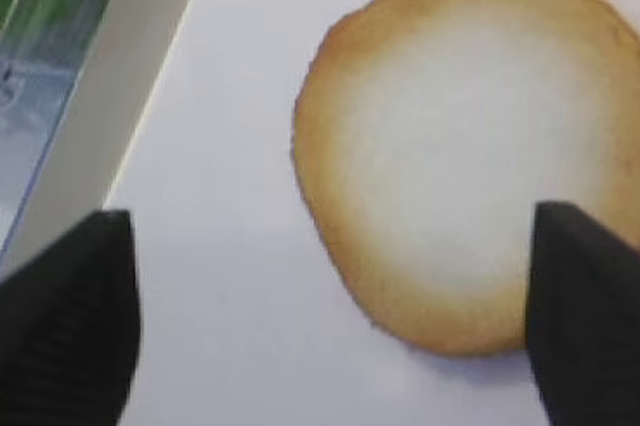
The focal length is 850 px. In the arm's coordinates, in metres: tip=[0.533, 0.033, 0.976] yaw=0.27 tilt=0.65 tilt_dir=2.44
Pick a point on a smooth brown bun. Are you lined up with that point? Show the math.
Smooth brown bun: pixel (486, 90)
Going straight down, the gripper lands at: (450, 273)
Offset right in the picture ≈ 0.010 m
Offset up in the picture ≈ 0.040 m
Picture right, in the arm's axes = (cos(yaw), sin(yaw)) = (cos(0.27), sin(0.27)) = (0.964, 0.267)
Picture up, in the arm's axes = (-sin(yaw), cos(yaw)) = (-0.267, 0.964)
Move = offset right · picture right + offset up · picture up = 0.010 · (0.964, 0.267) + 0.040 · (-0.267, 0.964) = (-0.001, 0.041) m
Goal = tip + move = (0.533, 0.033) + (-0.001, 0.041) = (0.532, 0.074) m
Distance to move = √((-0.001)² + 0.041²) = 0.041 m
Lined up (within 0.02 m)? 0.041 ≥ 0.02, so no
